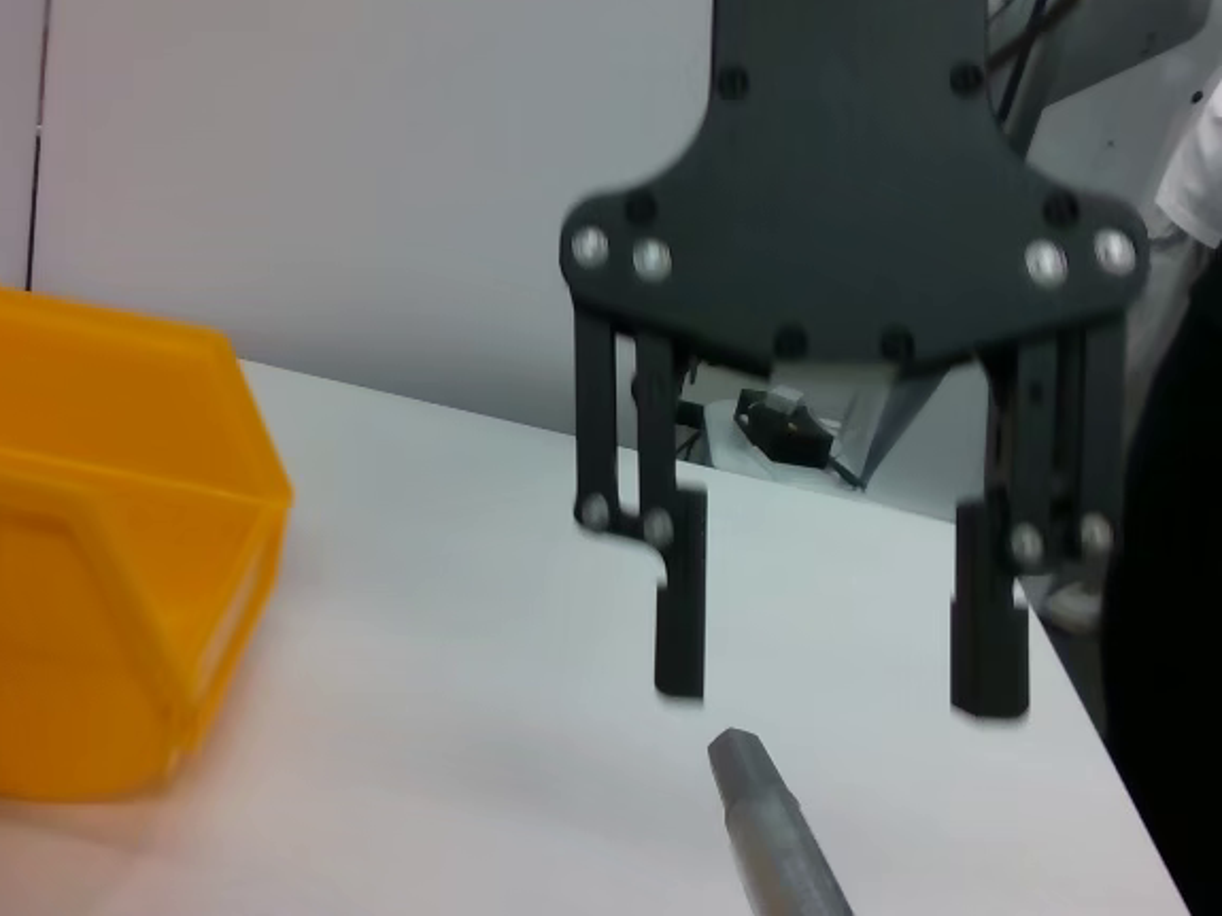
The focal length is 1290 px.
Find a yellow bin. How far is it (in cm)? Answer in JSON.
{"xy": [56, 557], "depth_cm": 35.9}
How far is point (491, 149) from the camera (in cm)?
77.4
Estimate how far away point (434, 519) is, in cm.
63.9
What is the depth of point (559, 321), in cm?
81.7
